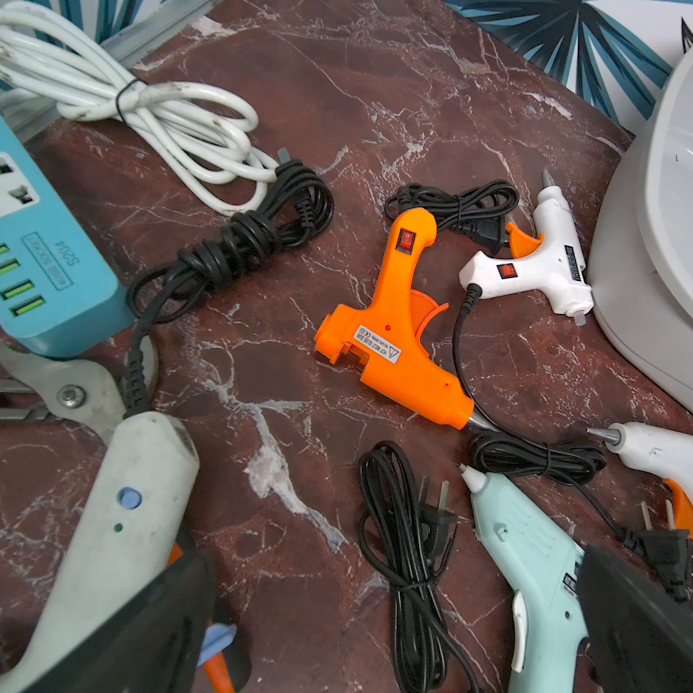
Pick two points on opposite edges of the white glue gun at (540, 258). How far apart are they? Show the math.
True size: about 8.0 cm
Opposite edges: (509, 232), (592, 303)
Size in the image = sqrt((592 - 509)^2 + (303 - 232)^2) = 109 px
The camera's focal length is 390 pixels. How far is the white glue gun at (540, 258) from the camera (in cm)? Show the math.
Distance from the camera = focal length * true size / size in the image = 390 * 8.0 / 109 = 28.6 cm
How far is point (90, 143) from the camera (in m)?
0.244
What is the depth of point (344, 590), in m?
0.202
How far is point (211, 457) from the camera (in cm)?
20.5
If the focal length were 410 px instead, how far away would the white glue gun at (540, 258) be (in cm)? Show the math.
Distance from the camera = focal length * true size / size in the image = 410 * 8.0 / 109 = 30.1 cm
